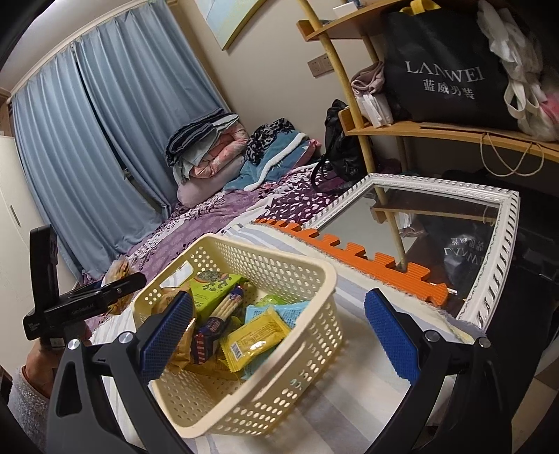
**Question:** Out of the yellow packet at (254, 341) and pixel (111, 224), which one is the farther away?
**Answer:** Pixel (111, 224) sits farther back.

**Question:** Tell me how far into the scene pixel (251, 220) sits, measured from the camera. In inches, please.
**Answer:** The depth is 34 in.

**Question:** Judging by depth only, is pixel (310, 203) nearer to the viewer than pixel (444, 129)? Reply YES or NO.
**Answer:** NO

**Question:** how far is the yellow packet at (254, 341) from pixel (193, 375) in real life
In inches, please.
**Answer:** Just about 5 in.

